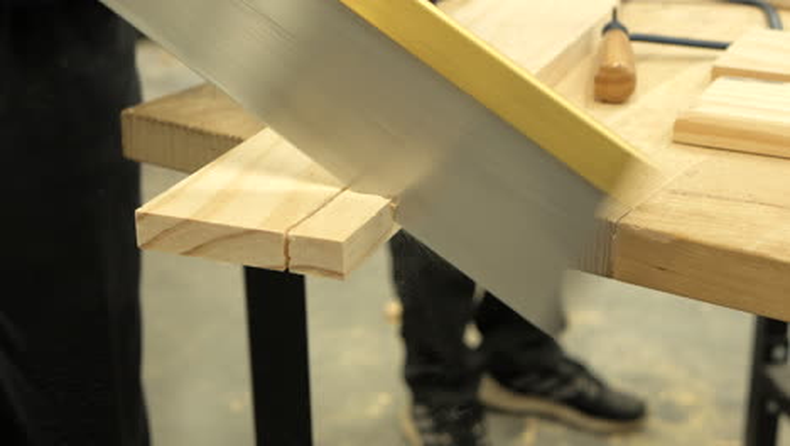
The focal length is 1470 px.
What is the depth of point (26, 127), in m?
1.589
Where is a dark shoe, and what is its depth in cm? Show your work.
Position in the image: (566, 399)
Opposite edges: (480, 384), (645, 413)
Span in the image = √((645 - 480)² + (413 - 384)²) = 168 px
Real span ≈ 26.4 cm
Depth = focal length × real span / span in the image = 1470 × 26.4 / 168 = 231.0 cm
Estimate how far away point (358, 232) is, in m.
1.243
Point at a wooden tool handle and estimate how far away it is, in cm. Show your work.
Position in the image: (615, 68)
Opposite edges: (613, 102), (616, 27)
Span in the image = √((616 - 613)² + (102 - 27)²) = 75 px
Real span ≈ 7.1 cm
Depth = focal length × real span / span in the image = 1470 × 7.1 / 75 = 139.2 cm
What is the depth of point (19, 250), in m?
1.607
